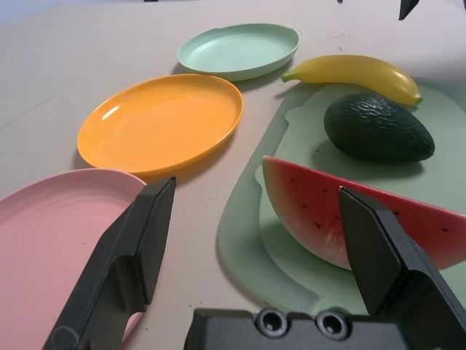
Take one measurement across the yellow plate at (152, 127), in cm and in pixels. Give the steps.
True size ≈ 19.3 cm
Endpoints: (79, 152), (241, 98)
Size in pixels = √((241 − 79)² + (152 − 98)²) = 171 px
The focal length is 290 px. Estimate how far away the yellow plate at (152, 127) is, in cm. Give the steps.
Distance = focal length × true size ÷ size in pixels = 290 × 19.3 ÷ 171 = 32.7 cm
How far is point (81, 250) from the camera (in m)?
0.231
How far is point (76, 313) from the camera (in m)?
0.063
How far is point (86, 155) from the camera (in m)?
0.304
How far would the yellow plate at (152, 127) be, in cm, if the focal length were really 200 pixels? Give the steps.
Distance = focal length × true size ÷ size in pixels = 200 × 19.3 ÷ 171 = 22.6 cm
